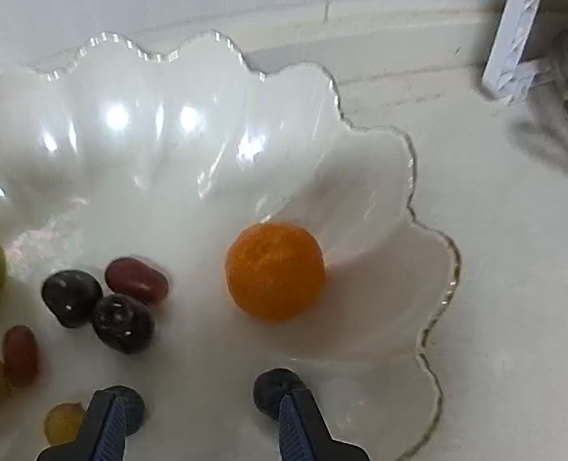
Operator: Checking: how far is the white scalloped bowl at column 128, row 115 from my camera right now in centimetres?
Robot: 27.1 centimeters
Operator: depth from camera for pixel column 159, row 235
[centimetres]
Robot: 26.1 centimeters
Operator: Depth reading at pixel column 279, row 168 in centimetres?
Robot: 25.9 centimeters
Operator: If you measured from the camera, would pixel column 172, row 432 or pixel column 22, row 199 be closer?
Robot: Pixel column 172, row 432
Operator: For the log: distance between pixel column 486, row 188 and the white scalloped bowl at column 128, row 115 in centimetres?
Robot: 22.4 centimeters
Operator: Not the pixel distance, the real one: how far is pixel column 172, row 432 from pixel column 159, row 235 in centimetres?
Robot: 10.7 centimeters
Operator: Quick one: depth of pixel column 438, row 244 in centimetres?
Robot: 19.0 centimeters
